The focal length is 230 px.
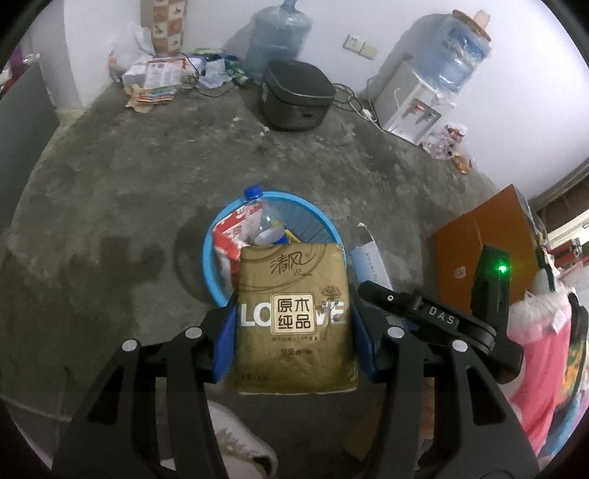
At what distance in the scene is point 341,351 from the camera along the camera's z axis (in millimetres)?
88

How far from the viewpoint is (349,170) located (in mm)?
826

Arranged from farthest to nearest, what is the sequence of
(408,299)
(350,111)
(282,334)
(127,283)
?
(350,111), (127,283), (408,299), (282,334)

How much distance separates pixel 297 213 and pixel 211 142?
461mm

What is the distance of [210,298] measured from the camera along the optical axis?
51.6cm

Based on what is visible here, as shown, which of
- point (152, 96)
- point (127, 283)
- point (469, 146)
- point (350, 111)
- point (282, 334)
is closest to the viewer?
point (282, 334)

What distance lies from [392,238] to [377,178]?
0.850 feet

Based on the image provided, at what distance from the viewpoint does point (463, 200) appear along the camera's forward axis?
1.087 m

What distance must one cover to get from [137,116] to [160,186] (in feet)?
1.293

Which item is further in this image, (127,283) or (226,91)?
(226,91)

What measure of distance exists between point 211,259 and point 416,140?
1.244 meters

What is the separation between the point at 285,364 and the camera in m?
0.085

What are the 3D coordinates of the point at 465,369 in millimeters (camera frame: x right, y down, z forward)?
(56, 44, 51)

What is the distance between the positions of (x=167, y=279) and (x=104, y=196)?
35.3 cm

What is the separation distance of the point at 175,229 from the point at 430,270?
0.892 meters

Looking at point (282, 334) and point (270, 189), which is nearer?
point (282, 334)

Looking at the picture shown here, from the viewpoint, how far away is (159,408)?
14.41 inches

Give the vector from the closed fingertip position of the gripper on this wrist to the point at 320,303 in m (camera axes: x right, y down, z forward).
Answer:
(0.011, -0.005, -0.033)

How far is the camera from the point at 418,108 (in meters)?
0.877

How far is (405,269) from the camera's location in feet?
2.399

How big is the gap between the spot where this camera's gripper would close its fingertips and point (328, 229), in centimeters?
31.2

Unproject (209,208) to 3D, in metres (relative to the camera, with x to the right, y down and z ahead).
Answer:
(-0.243, -0.077, 0.602)

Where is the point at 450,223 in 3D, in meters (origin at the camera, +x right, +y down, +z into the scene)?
(0.631, -0.050, 0.779)

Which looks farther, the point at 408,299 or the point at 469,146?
the point at 469,146

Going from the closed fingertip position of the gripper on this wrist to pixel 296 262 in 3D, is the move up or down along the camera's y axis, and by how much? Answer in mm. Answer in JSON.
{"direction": "up", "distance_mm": 22}

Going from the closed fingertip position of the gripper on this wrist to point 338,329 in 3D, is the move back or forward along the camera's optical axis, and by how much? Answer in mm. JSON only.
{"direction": "back", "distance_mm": 38}

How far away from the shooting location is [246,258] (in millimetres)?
111
